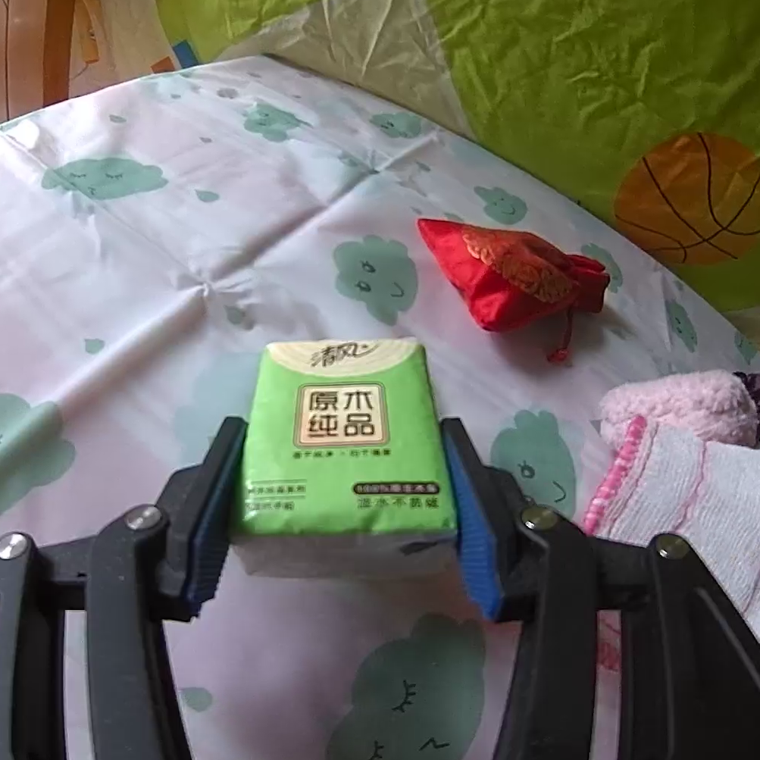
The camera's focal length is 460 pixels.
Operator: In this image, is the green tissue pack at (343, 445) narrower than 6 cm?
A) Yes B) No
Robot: A
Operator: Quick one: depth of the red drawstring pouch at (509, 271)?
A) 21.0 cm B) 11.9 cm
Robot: A
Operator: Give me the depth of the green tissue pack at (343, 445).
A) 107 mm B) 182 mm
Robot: A
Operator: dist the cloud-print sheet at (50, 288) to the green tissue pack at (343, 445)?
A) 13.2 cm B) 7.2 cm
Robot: A
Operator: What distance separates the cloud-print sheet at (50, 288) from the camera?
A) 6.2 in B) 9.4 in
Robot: A
